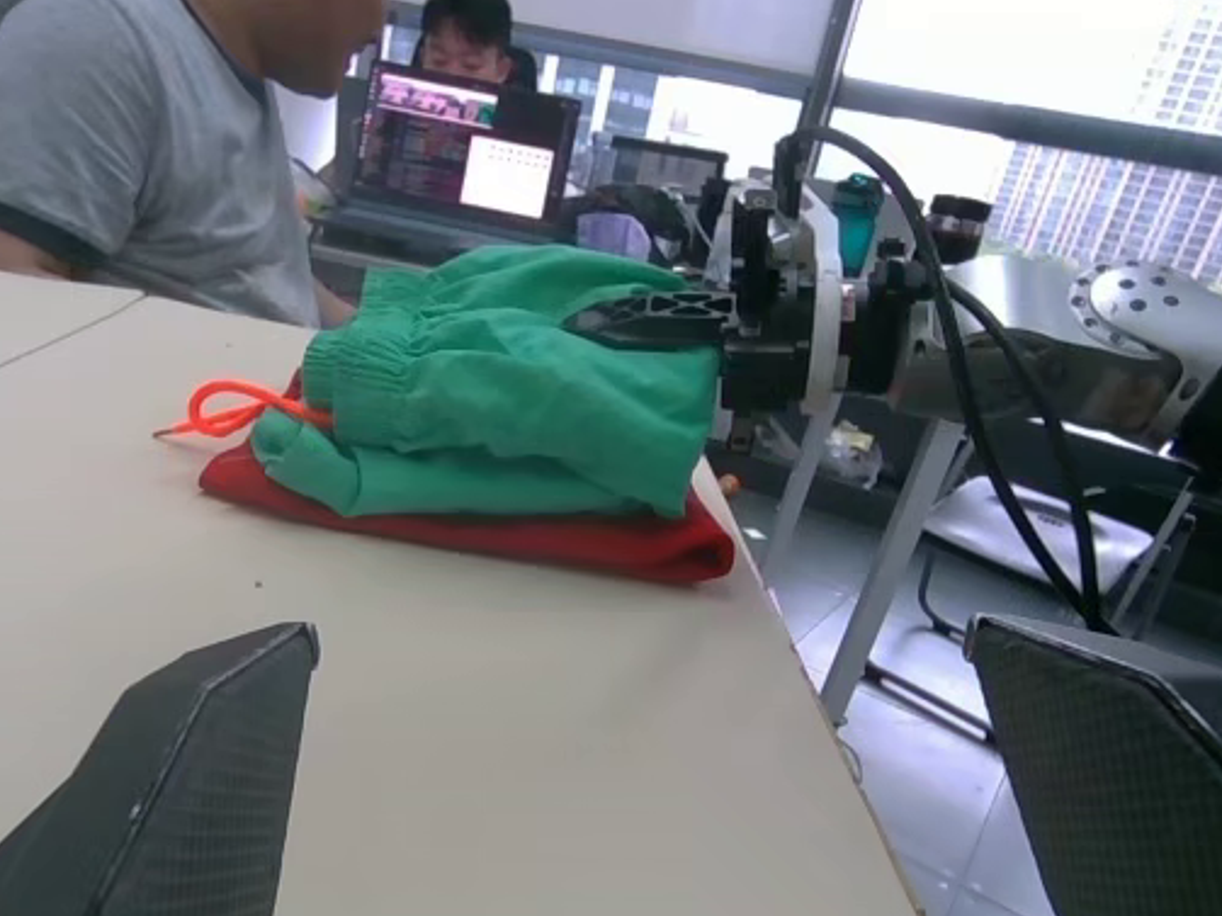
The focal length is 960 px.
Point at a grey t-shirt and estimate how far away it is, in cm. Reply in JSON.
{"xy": [161, 137], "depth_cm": 82.8}
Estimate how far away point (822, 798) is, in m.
0.296
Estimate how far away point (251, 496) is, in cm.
39.6
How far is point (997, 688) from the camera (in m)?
0.097
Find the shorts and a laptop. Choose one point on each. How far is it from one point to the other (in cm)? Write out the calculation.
Shorts: at (501, 377), depth ≈ 38.1 cm
Laptop: at (470, 156), depth ≈ 135.8 cm
Gap across the image ≈ 52.2 cm
Depth gap = 135.8 − 38.1 = 97.7 cm
Distance = √(gap across the image² + depth gap²) = √(52.2² + 97.7²) = 110.8 cm
